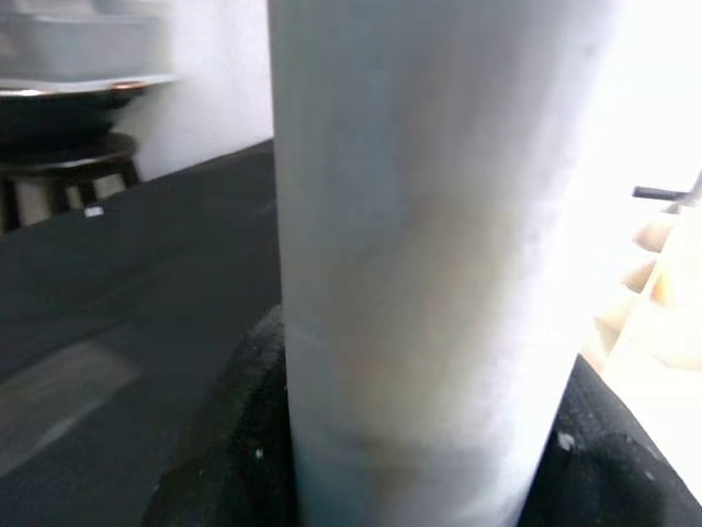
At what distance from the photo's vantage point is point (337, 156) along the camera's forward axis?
0.05 meters

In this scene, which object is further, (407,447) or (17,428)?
(17,428)

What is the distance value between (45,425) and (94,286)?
0.482 feet

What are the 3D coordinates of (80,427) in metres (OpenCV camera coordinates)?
(-0.151, 0.094, 0.247)

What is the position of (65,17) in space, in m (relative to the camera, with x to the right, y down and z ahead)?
(-0.500, -0.423, 0.775)

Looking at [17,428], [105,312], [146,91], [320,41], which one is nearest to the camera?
[320,41]

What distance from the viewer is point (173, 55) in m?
0.91

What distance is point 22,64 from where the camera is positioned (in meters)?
0.77

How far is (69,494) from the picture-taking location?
213mm

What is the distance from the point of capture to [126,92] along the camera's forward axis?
2.782ft

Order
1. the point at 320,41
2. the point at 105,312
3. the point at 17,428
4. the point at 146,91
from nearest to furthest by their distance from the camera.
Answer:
the point at 320,41
the point at 17,428
the point at 105,312
the point at 146,91

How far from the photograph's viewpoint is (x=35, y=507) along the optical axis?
0.20 meters

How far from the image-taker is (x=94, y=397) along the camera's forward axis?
26.6cm

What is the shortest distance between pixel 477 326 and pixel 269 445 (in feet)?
0.11

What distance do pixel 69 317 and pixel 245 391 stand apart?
329 millimetres

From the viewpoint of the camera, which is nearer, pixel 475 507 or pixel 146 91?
pixel 475 507

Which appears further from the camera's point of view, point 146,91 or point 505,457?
point 146,91

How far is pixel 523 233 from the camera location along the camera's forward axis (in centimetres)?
5.0

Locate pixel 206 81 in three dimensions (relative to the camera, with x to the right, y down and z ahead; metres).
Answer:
(-0.298, -0.366, 0.915)

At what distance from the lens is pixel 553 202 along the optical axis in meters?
0.05

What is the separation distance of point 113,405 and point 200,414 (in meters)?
0.24

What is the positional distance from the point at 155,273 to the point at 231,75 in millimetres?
634

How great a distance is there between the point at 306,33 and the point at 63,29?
95.8 centimetres
